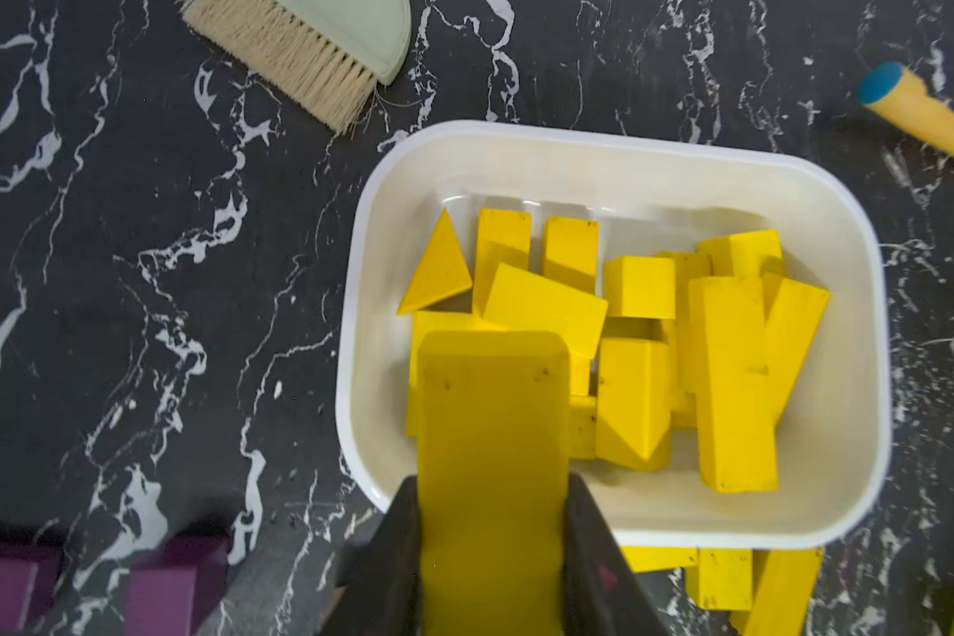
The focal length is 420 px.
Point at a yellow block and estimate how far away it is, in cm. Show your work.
Pixel: (495, 378)
Endpoints: (418, 489), (566, 491)
Size in pixels = √((566 − 418)² + (491 − 489)²) = 148 px
Actual size ≈ 2.8 cm
Distance = focal length × actual size ÷ size in pixels = 420 × 2.8 ÷ 148 = 7.9 cm
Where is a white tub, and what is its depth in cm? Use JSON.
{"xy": [664, 194], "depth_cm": 23.0}
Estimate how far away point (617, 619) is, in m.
0.061
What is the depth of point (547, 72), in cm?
26.7
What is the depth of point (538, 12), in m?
0.271
